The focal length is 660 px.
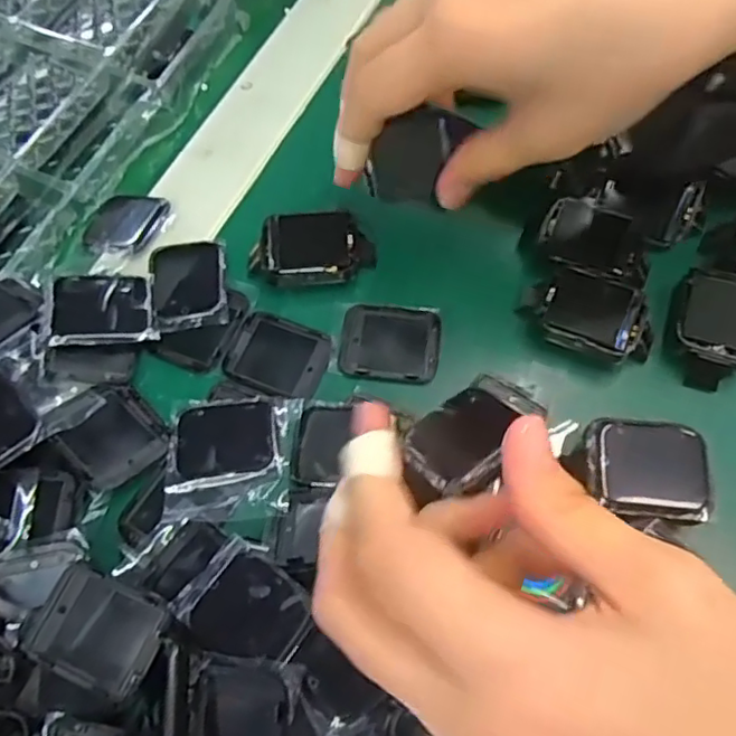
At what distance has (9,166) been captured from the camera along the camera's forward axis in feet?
0.989

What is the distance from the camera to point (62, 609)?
215 millimetres

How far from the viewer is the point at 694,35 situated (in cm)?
19.5

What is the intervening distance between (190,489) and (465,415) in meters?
0.103

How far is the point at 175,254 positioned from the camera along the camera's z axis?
11.39 inches

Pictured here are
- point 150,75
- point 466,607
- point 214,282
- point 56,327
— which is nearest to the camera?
point 466,607

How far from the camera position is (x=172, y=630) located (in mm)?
212

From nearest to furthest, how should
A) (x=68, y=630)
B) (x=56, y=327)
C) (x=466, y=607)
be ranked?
(x=466, y=607), (x=68, y=630), (x=56, y=327)

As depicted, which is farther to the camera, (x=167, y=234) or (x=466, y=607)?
(x=167, y=234)

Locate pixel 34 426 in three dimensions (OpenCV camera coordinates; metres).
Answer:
(-0.120, 0.021, 0.239)

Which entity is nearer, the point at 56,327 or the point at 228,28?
the point at 56,327

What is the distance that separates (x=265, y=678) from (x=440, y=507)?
0.074m

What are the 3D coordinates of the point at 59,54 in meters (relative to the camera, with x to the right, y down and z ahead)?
(-0.153, -0.156, 0.330)

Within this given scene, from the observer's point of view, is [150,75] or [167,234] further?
[150,75]

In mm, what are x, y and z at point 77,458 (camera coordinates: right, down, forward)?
(-105, 33, 241)

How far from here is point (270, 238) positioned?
0.280 metres

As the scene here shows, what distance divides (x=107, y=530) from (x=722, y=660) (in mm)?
194

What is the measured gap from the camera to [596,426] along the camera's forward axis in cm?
23.9

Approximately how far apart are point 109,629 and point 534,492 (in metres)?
0.146

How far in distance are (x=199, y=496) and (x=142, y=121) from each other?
194 mm

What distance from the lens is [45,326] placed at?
0.257 meters

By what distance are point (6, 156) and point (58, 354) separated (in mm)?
111

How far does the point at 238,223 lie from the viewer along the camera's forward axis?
0.987ft
